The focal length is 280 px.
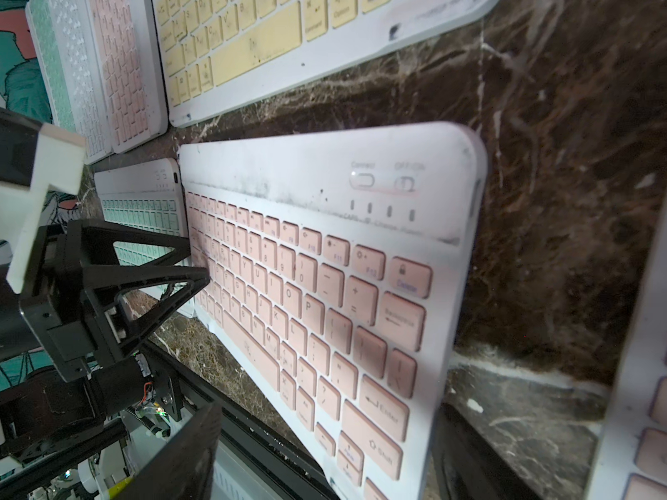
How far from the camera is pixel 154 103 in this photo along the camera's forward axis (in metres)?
0.247

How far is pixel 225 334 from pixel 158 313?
52 millimetres

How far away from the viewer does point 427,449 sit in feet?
0.325

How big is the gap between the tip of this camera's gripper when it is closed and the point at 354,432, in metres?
0.039

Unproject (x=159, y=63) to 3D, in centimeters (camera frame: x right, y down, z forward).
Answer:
(-15.3, -15.2, 24.3)

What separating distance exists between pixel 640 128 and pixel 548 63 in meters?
0.031

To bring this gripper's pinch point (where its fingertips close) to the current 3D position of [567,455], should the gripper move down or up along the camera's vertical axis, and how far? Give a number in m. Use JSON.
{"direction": "down", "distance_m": 0.020}

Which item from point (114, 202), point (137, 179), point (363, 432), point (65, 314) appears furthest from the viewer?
point (114, 202)

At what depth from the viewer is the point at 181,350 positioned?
0.329 m

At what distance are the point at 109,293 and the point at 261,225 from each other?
0.108m

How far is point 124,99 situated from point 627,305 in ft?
1.314

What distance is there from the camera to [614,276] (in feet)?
0.303

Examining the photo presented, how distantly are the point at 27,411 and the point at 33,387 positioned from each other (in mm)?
23

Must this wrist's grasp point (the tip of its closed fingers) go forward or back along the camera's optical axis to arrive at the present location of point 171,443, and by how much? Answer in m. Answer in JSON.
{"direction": "back", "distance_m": 0.024}

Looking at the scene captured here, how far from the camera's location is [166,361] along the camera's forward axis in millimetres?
364

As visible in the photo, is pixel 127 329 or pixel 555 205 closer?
pixel 555 205

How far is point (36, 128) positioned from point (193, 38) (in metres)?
0.116

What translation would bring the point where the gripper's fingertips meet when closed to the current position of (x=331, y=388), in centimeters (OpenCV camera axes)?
(0.2, 0.9, 3.9)

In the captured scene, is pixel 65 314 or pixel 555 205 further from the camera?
pixel 65 314

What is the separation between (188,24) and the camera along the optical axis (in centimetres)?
20.2

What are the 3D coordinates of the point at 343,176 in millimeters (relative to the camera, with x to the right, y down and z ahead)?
(4, -28, 118)

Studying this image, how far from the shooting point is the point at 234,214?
0.187 m

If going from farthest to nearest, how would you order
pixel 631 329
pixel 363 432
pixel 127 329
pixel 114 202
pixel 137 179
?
1. pixel 114 202
2. pixel 137 179
3. pixel 127 329
4. pixel 363 432
5. pixel 631 329

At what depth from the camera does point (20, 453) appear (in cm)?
27.2

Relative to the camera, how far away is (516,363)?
0.370 feet

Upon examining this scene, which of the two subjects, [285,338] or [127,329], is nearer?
[285,338]

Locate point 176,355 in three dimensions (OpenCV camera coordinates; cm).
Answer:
(-19.7, 12.3, 34.1)
